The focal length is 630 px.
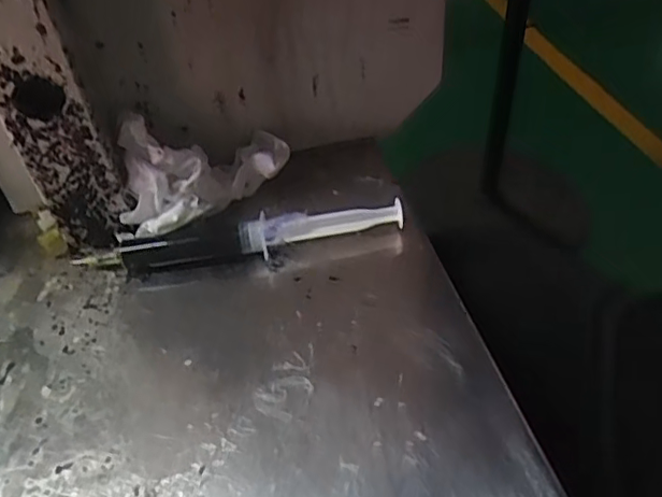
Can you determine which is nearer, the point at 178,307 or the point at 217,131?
the point at 178,307

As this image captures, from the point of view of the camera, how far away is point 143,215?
1.129ft

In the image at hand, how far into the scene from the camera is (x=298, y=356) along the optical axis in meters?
0.29

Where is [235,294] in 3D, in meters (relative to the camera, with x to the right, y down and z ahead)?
(-0.049, 0.024, 0.324)

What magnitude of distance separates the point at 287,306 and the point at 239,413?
0.203 ft

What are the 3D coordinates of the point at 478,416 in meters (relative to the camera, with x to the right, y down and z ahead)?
(0.063, 0.072, 0.268)

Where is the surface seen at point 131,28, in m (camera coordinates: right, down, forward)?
(-0.100, -0.110, 0.314)

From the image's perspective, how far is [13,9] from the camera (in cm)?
25.5

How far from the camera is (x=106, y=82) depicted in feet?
1.08

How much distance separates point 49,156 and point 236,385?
145mm

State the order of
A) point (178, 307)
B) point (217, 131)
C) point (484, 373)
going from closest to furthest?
point (484, 373) < point (178, 307) < point (217, 131)

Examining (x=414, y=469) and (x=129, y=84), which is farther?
(x=129, y=84)

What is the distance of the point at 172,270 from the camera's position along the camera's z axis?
33.7 centimetres

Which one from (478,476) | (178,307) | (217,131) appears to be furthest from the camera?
(217,131)

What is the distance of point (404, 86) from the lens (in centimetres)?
49.7

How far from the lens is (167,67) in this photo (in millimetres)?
335

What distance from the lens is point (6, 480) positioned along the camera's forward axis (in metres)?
0.26

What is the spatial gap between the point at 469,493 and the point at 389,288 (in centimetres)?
11.1

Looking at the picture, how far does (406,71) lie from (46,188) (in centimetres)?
27.3

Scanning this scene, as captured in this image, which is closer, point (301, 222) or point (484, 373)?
point (484, 373)

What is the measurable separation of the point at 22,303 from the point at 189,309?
9.0cm

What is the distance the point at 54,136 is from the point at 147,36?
7.0 cm

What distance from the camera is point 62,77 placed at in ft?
0.92
